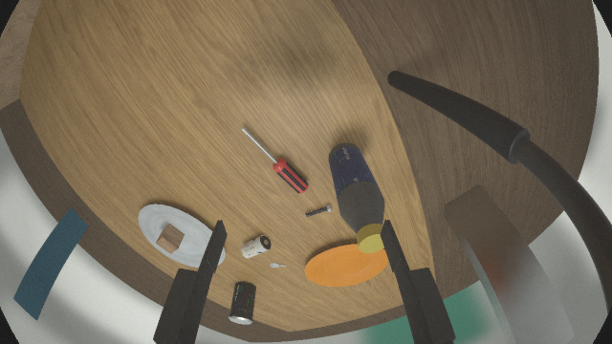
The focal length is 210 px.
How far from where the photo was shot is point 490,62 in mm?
811

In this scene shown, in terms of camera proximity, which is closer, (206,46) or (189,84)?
(206,46)

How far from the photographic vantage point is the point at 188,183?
337mm

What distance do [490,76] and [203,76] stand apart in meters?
1.540

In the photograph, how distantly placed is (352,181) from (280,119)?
0.131m

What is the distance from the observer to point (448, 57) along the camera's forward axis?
838 mm

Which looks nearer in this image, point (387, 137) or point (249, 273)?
point (387, 137)

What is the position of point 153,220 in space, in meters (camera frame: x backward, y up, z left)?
(-0.383, -0.112, 0.353)

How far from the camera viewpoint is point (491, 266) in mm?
866

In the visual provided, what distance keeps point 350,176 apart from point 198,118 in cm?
22.9

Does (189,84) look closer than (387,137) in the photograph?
Yes

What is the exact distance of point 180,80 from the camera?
0.238 metres

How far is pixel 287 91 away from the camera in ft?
0.847

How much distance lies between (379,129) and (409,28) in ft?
2.995

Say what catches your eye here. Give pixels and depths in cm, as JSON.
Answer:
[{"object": "key", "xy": [276, 265], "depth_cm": 47.4}, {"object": "screwdriver", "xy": [282, 168], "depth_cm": 29.8}, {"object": "block", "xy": [170, 239], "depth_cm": 37.1}, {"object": "bottle", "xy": [358, 196], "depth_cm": 20.5}, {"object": "bolt", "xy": [319, 210], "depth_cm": 36.5}, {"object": "battery", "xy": [255, 247], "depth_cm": 39.0}]

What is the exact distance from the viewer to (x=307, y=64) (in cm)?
23.9

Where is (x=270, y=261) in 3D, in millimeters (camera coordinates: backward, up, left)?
(-469, -217, 87)

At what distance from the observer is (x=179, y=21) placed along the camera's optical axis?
0.626ft
